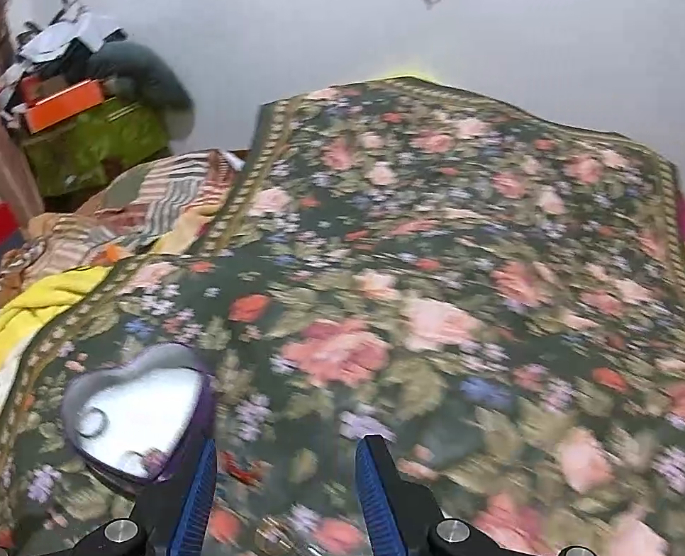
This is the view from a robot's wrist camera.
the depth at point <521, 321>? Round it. The z-distance from the camera to point <521, 321> is 0.33m.
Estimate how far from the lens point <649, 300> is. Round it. The camera sees point <649, 300> at a depth of 0.47m.
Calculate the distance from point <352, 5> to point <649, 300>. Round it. Going straight from point <352, 5> to point <649, 300> covers 1.26m.
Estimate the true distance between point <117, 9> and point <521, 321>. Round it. As the crow flies, point <117, 9> to point <521, 321> is 1.89m.
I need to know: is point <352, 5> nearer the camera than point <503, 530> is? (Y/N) N.
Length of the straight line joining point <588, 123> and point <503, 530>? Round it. Taking depth into account, point <588, 123> and point <503, 530> are 1.46m apart.
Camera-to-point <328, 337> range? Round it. Seen from the camera, point <328, 337> lies at a depth of 0.28m.
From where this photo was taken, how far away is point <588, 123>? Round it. Judging by eye, point <588, 123> is 1.25m from the camera.
